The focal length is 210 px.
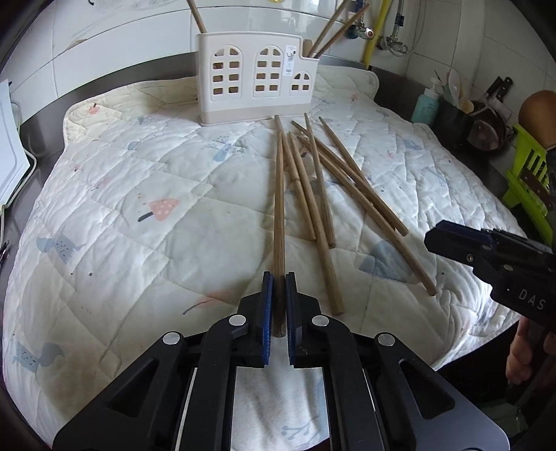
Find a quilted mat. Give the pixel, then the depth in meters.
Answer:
[146, 181], 0.184 meters

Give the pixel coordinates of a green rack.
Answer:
(522, 151)

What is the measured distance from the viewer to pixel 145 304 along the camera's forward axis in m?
0.11

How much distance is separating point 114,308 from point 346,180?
224mm

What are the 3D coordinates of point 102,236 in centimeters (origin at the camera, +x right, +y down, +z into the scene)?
(-14.9, 1.0, 13.4)

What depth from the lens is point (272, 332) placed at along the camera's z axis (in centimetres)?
10.8

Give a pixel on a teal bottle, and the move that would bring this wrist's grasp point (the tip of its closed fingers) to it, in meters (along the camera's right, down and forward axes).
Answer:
(425, 108), offset (0.396, -0.352, 0.287)

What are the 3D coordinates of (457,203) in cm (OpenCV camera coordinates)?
(24.0, -2.8, 21.4)

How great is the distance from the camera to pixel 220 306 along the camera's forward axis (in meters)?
0.12

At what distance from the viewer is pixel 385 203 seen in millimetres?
193

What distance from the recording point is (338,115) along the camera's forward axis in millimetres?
363

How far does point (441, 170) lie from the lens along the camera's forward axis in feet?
0.88

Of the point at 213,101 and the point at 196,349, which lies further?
the point at 213,101

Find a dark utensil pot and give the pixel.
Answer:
[455, 124]

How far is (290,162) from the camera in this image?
217 millimetres

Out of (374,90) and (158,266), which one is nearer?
(158,266)

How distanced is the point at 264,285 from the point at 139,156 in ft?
0.76

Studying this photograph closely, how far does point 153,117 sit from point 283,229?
340mm

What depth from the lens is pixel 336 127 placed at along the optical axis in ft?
1.03

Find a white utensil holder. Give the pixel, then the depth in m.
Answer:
(254, 78), 0.252 m

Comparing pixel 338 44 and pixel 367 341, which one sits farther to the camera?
pixel 338 44

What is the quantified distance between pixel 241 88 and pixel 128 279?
27.3 cm
